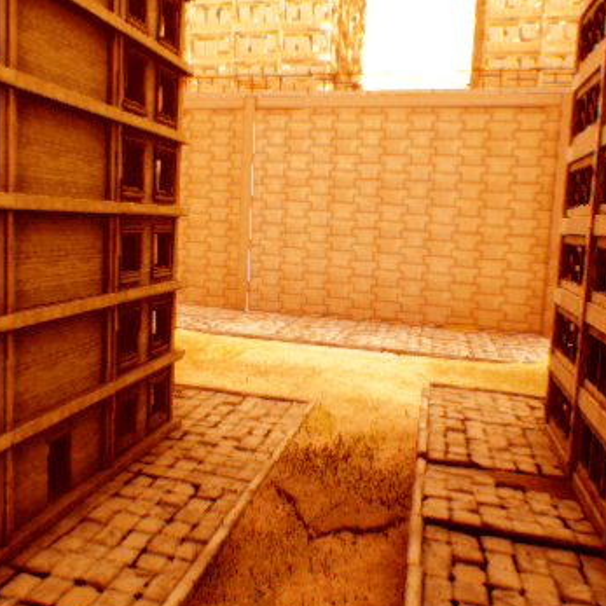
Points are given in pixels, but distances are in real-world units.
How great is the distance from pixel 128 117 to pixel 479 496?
677 inches

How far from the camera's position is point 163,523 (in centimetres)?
1720

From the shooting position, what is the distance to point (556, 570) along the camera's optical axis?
50.7 ft

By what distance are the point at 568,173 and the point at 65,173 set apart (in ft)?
66.0

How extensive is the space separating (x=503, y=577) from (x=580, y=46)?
67.4 feet

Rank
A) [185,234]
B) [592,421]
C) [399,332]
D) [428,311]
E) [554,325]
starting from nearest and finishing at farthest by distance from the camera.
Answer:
[592,421], [554,325], [399,332], [428,311], [185,234]

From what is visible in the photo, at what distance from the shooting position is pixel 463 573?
15011 millimetres

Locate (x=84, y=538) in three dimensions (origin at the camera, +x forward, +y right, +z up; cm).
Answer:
(1619, -625, -664)

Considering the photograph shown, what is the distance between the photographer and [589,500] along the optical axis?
61.2ft

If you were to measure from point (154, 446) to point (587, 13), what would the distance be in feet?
81.0

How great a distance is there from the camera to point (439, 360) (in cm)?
3559

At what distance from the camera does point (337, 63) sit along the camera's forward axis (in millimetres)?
58460

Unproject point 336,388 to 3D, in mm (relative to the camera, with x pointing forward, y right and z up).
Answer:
(30529, 1709, -4464)

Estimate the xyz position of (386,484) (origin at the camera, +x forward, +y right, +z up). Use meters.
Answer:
(20.47, 2.92, -6.35)

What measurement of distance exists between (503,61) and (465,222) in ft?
58.6

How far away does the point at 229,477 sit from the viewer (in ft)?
67.2

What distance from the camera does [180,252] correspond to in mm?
50240

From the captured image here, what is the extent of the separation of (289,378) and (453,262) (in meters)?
19.6

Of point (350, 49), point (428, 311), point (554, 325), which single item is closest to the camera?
point (554, 325)

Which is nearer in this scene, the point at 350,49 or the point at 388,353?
the point at 388,353

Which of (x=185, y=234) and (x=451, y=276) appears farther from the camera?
(x=185, y=234)

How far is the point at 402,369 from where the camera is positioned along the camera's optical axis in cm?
3337
